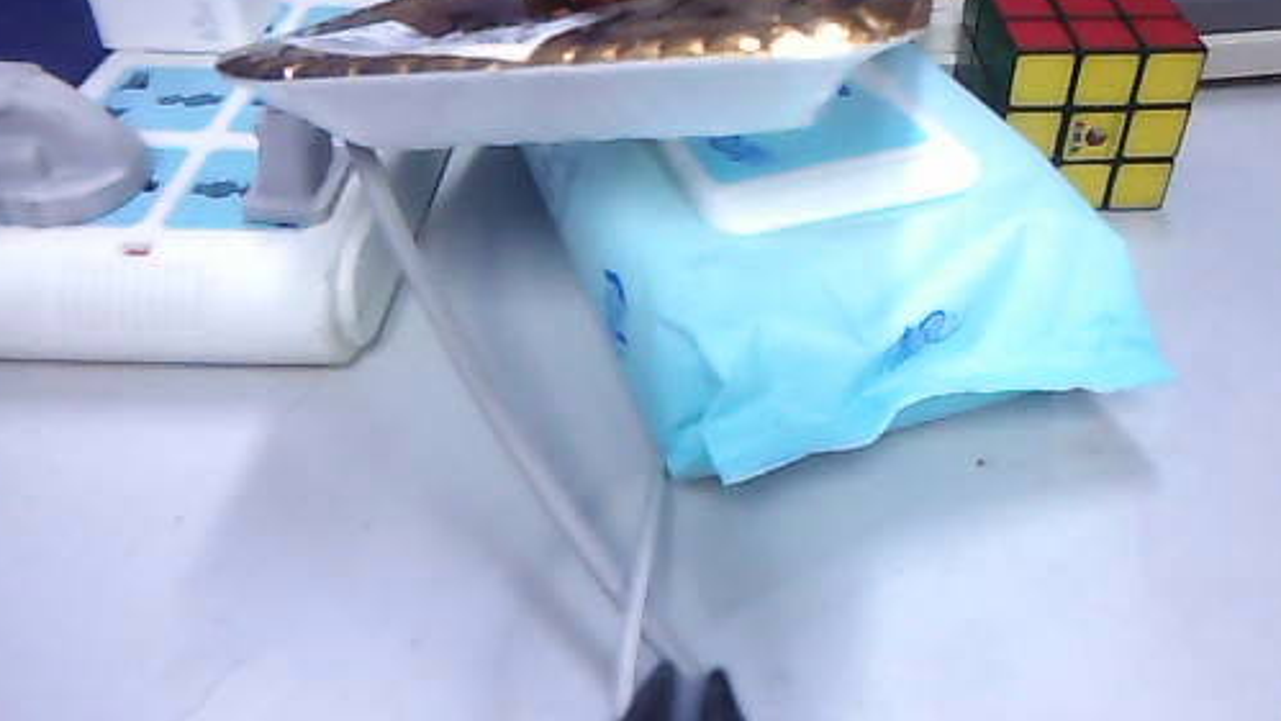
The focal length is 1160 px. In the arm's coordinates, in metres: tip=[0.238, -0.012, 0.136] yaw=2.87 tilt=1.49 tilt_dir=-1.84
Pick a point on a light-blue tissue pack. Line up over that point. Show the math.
Light-blue tissue pack: pixel (776, 347)
Going straight down, the gripper lands: below the picture
Error right in the picture ≈ 0.002 m
Error up in the picture ≈ 0.129 m
Picture right, in the arm's axes = (cos(yaw), sin(yaw)) = (cos(2.87), sin(2.87)) = (-0.963, 0.268)
Picture up, in the arm's axes = (-sin(yaw), cos(yaw)) = (-0.268, -0.963)
Move = error right · picture right + error up · picture up = 0.002 · (-0.963, 0.268) + 0.129 · (-0.268, -0.963) = (-0.036, -0.124) m
Goal = tip + move = (0.238, -0.012) + (-0.036, -0.124) = (0.202, -0.136) m
Distance to move = √((-0.036)² + (-0.124)²) = 0.129 m
Lined up before moving (within 0.02 m)? 0.129 ≥ 0.02, so no
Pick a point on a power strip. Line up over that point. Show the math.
Power strip: pixel (173, 278)
Going straight down, the gripper lands: below the picture
Error right in the picture ≈ -0.138 m
Error up in the picture ≈ 0.156 m
Picture right, in the arm's axes = (cos(yaw), sin(yaw)) = (cos(2.87), sin(2.87)) = (-0.963, 0.268)
Picture up, in the arm's axes = (-sin(yaw), cos(yaw)) = (-0.268, -0.963)
Move = error right · picture right + error up · picture up = -0.138 · (-0.963, 0.268) + 0.156 · (-0.268, -0.963) = (0.091, -0.187) m
Goal = tip + move = (0.238, -0.012) + (0.091, -0.187) = (0.329, -0.199) m
Distance to move = √(0.091² + (-0.187)²) = 0.208 m
Lined up before moving (within 0.02 m)? 0.208 ≥ 0.02, so no
